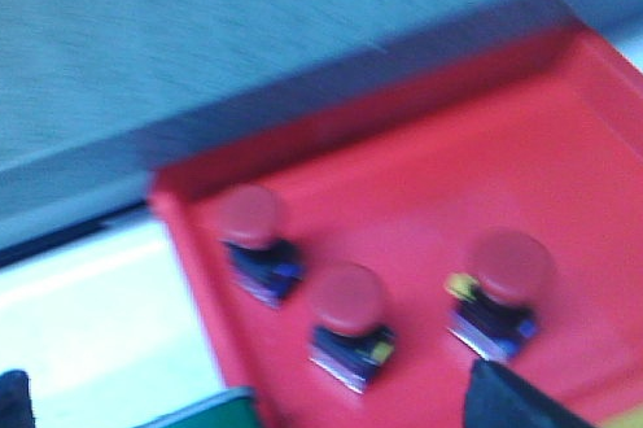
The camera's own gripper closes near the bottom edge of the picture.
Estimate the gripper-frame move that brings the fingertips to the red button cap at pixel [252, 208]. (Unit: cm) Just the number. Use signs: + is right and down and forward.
[-0.1, 3.4, 23.0]
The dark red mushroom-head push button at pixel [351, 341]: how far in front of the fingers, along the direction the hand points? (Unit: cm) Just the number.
19.0
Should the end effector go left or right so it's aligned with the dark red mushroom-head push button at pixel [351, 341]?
right
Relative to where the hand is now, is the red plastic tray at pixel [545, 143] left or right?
right
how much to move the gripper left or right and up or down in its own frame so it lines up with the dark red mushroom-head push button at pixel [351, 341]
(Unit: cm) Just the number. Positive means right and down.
[5.0, 9.3]
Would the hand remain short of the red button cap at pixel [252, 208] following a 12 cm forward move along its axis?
Yes.
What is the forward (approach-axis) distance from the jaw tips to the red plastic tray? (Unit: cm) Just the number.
33.6
